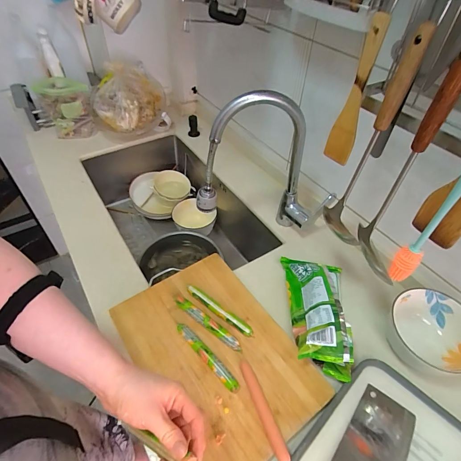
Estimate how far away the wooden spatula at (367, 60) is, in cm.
44.4
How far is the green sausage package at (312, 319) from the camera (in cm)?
57.7
